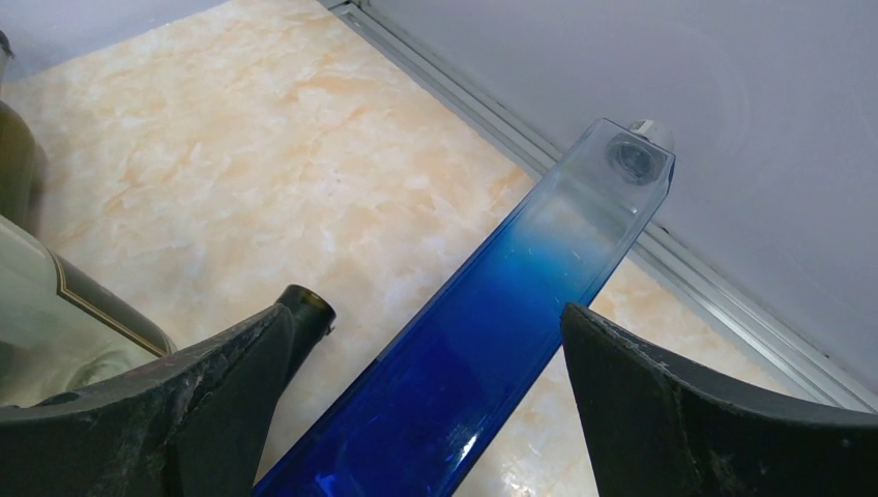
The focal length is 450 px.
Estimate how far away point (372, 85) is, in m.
0.37
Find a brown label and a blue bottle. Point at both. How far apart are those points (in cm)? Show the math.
Brown label: at (81, 290), depth ≈ 16.9 cm
Blue bottle: at (398, 440), depth ≈ 17.8 cm
Difference across the image ≈ 13.4 cm
Depth difference = 17.8 - 16.9 = 0.9 cm
Straight-line distance = √(difference across the image² + depth difference²) = √(13.4² + 0.9²) = 13.4 cm
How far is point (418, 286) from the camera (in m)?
0.28
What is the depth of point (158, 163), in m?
0.32
